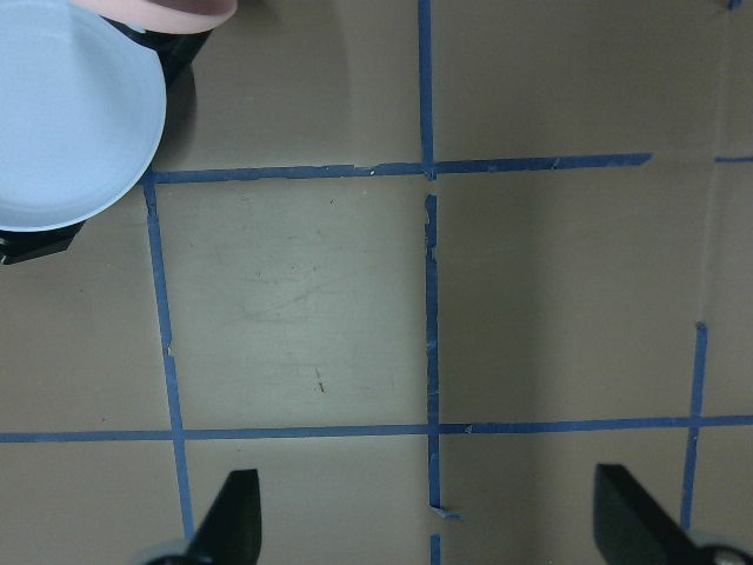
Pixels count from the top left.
The pink plate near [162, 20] lies to the gripper's left.
For the fingertips to be even with the pink plate, the arm must advance 18.3cm.
In my own camera frame, to point at the pink plate I have to go up.
